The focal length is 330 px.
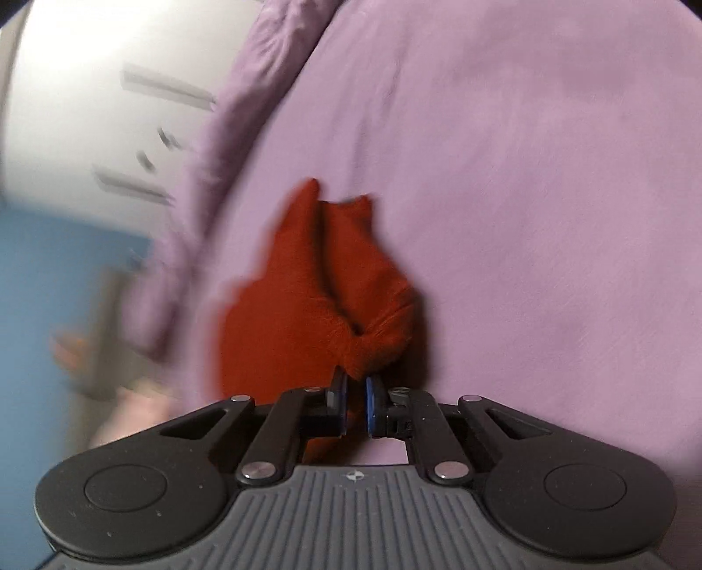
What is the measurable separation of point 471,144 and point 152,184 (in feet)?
8.012

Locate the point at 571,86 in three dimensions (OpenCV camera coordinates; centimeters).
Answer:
(10.0, -9.8, 10.3)

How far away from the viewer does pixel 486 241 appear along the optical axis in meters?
0.135

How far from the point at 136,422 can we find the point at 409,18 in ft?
3.072

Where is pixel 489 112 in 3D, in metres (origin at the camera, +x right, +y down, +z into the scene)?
(0.073, -0.101, 0.147)

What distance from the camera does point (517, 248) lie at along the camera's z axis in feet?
0.394

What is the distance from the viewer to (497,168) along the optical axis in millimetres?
137

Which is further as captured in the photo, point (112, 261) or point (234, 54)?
point (112, 261)

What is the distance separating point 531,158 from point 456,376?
0.102 metres

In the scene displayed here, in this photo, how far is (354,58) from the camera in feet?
1.115

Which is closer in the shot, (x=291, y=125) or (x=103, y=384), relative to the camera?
(x=291, y=125)

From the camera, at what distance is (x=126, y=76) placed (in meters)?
1.295

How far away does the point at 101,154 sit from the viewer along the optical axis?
1.600 m

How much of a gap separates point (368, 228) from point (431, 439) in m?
0.163

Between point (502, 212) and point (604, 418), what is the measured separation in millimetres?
95

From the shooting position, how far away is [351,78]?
0.330m

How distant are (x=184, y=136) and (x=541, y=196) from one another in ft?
7.468

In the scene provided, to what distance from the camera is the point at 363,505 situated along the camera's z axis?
0.156 feet

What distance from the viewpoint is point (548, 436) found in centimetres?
6.1

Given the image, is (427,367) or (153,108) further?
(153,108)

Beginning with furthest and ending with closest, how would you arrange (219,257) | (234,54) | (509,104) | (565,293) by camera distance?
(234,54), (219,257), (509,104), (565,293)

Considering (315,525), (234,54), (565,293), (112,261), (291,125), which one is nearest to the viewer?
(315,525)

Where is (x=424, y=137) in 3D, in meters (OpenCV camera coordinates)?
(0.045, -0.104, 0.191)
